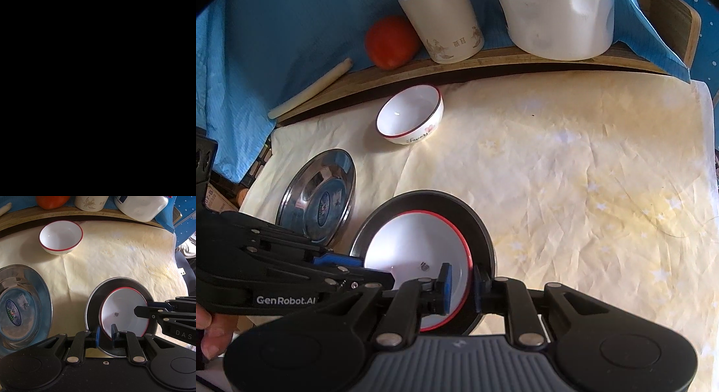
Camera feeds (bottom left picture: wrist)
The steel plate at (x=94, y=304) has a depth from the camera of 153 millimetres.
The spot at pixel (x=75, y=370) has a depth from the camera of 50 millimetres.
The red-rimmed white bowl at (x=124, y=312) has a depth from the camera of 168 millimetres.
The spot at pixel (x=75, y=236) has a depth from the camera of 214 millimetres.
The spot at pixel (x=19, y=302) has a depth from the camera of 161 millimetres.
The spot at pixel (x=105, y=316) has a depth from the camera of 155 millimetres.
